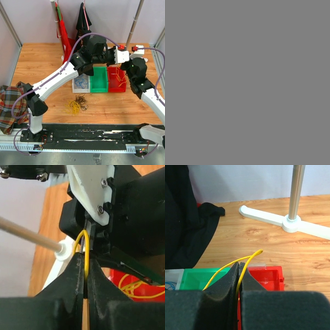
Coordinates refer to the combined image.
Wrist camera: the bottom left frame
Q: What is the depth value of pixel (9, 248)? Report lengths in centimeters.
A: 65 cm
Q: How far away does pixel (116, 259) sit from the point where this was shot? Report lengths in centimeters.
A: 15 cm
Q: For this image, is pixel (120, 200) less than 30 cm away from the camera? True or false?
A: True
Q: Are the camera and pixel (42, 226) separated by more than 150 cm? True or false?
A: False
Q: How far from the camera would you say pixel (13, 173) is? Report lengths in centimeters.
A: 12 cm
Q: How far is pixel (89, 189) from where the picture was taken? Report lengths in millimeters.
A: 125 mm
